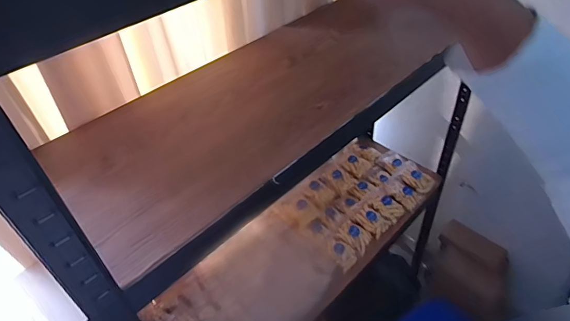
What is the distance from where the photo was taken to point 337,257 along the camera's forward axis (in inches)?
37.79

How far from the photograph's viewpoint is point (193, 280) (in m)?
0.955

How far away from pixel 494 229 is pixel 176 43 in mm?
1121

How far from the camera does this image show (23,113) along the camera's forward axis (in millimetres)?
556

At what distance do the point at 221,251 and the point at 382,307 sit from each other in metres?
0.655

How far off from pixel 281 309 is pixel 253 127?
0.460m

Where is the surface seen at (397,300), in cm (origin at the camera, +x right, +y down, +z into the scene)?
(38.0, 47.2, 136.0)

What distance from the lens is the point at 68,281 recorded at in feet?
1.205

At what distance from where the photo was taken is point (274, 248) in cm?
97.9

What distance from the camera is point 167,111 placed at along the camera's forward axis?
628 millimetres

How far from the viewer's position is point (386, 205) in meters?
1.058

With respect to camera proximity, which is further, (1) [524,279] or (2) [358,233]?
(1) [524,279]

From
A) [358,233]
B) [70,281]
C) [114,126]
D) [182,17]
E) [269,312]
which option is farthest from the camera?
[358,233]

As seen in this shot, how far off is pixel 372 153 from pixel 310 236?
1.180 feet

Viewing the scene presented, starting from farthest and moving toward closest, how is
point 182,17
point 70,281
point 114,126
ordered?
1. point 182,17
2. point 114,126
3. point 70,281

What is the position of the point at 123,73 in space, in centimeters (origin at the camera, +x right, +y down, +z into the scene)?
(-25.3, -13.7, 63.7)

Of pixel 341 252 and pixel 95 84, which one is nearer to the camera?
pixel 95 84

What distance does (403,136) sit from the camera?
1253 mm

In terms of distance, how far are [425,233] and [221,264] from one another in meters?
0.733

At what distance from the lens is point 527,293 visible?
4.156 feet

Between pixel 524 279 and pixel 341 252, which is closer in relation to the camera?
pixel 341 252

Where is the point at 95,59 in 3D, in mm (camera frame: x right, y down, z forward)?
(-278, -150, 597)

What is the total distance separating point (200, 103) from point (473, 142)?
0.886m
